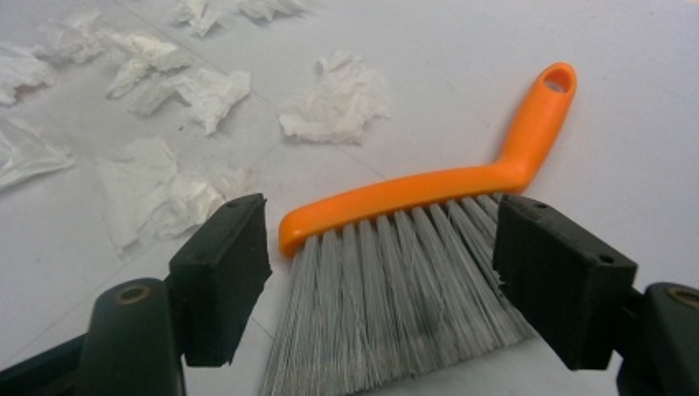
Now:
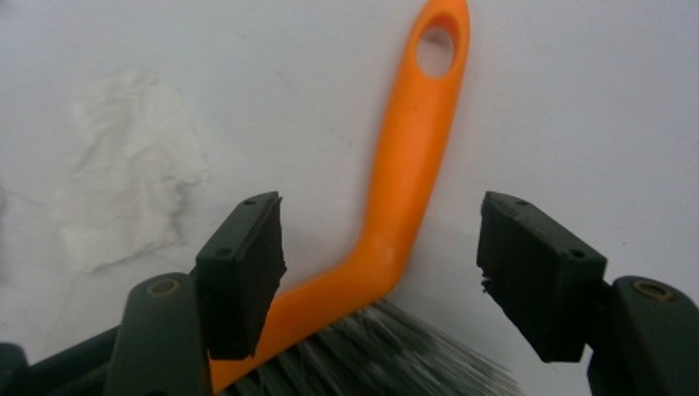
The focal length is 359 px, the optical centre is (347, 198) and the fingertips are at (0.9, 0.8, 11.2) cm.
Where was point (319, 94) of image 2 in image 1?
[471, 97]
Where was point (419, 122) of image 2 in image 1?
[546, 108]
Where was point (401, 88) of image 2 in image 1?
[533, 93]
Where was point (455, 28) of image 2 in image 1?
[569, 76]
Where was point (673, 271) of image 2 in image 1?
out of view
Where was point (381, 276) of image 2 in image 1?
[516, 176]
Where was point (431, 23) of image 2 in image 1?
[552, 74]
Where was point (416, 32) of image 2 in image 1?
[543, 75]
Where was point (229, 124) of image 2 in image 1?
[410, 97]
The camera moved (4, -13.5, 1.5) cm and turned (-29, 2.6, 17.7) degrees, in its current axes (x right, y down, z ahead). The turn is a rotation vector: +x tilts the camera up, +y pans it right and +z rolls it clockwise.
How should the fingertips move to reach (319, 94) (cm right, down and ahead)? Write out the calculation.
In image 1: (471, 97)
Lens distortion: small
With the camera's turn undone = (471, 97) rotated by (29, -2.6, -17.7) degrees = (412, -201)
Shift in y = -201 - 94 = -295 px
Pixels from centre = -201 - 198 = -399 px
Depth = (focal length * move down - pixels from centre * move ahead) / shift = (359 * (-13.5) - (-399) * 1.5) / (-295) = (-4846.5 - (-598.5)) / (-295) = -4248 / (-295) = 14.4 cm
Right of the camera = (x - centre x) * depth / focal length = (319 - 347) * 14.4 / 359 = -1.1 cm
Down from the camera = (y - centre y) * depth / focal length = (94 - 198) * 14.4 / 359 = -4.2 cm
From the fingertips = (right, down, depth) - fingertips = (-1.1, -4.2, 14.4) - (0.9, 0.8, 11.2) = (-2.0, -5.0, 3.2) cm
Between the fingers? no
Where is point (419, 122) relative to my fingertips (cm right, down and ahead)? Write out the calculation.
In image 1: (546, 108)
Lens distortion: small
With the camera's turn undone = (546, 108) rotated by (29, -2.6, -17.7) degrees = (513, -215)
Shift in y = -215 - 122 = -337 px
Pixels from centre = -215 - 198 = -413 px
Depth = (focal length * move down - pixels from centre * move ahead) / shift = (359 * (-13.5) - (-413) * 1.5) / (-337) = (-4846.5 - (-619.5)) / (-337) = -4227 / (-337) = 12.5 cm
Right of the camera = (x - centre x) * depth / focal length = (419 - 347) * 12.5 / 359 = 2.5 cm
Down from the camera = (y - centre y) * depth / focal length = (122 - 198) * 12.5 / 359 = -2.6 cm
From the fingertips = (right, down, depth) - fingertips = (2.5, -2.6, 12.5) - (0.9, 0.8, 11.2) = (1.6, -3.4, 1.3) cm
Between the fingers? no
